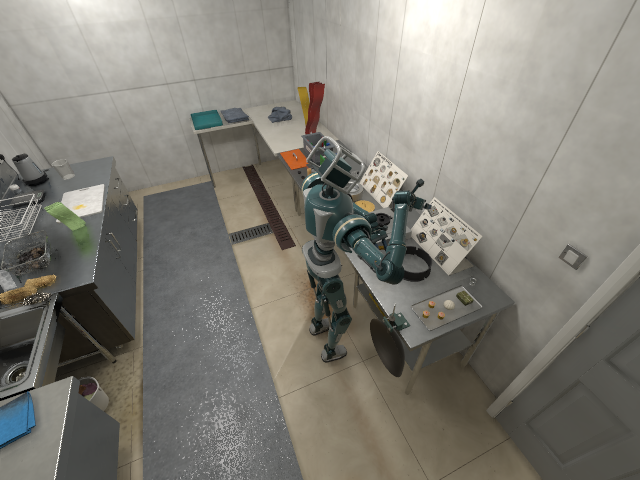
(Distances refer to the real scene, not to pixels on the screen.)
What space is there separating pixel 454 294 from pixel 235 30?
3.584 meters

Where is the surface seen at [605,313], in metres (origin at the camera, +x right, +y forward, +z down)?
(1.103, 1.201, 0.284)

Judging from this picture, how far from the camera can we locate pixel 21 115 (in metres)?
3.209

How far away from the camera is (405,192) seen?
3.980 feet

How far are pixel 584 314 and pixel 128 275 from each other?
3.034 m

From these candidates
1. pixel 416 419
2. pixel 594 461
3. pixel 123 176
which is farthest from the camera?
pixel 123 176

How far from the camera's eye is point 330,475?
1818 millimetres

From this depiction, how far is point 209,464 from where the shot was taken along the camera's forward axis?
1871 millimetres

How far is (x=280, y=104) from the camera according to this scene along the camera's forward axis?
4.090 m

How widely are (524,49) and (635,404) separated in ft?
4.850

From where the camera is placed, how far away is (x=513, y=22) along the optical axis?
51.71 inches

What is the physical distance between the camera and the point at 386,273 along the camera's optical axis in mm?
1138

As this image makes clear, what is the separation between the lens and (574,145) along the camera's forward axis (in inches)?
48.47

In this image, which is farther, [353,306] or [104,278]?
[353,306]

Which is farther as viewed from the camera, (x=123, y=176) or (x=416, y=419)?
(x=123, y=176)

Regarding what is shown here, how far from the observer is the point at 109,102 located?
11.252ft

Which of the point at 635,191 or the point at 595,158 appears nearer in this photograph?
the point at 635,191

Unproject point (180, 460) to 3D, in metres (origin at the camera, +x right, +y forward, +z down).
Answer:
(-0.849, 1.890, 1.341)

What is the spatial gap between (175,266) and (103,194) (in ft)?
2.916

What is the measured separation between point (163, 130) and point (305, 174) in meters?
2.206

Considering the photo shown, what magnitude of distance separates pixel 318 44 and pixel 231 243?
220.2 cm

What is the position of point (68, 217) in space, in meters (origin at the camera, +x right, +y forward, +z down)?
(-1.802, 2.226, -0.161)

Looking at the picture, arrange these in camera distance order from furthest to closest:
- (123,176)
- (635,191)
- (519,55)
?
(123,176), (519,55), (635,191)
